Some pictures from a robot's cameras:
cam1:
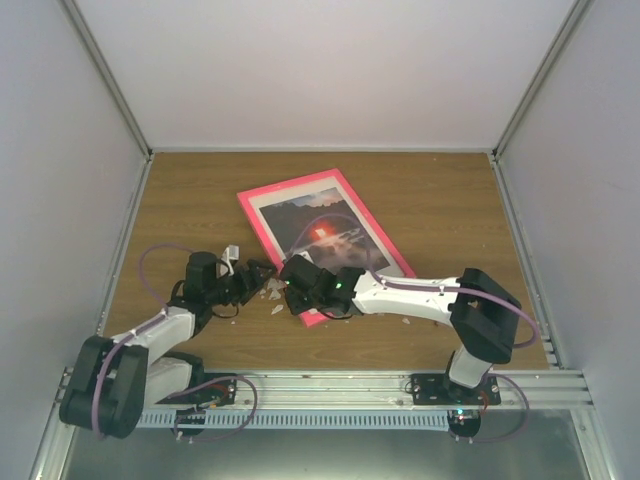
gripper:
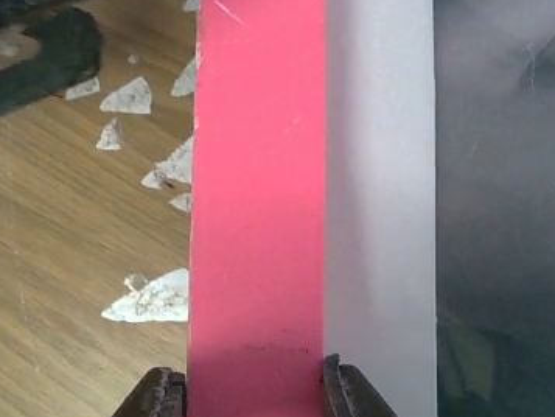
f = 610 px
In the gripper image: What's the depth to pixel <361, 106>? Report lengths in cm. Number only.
17.4
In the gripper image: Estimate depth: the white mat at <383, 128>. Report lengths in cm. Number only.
17.2
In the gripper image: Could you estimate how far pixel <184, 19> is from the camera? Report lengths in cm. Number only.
18.8
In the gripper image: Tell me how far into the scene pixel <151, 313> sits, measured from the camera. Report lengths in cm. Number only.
18.2
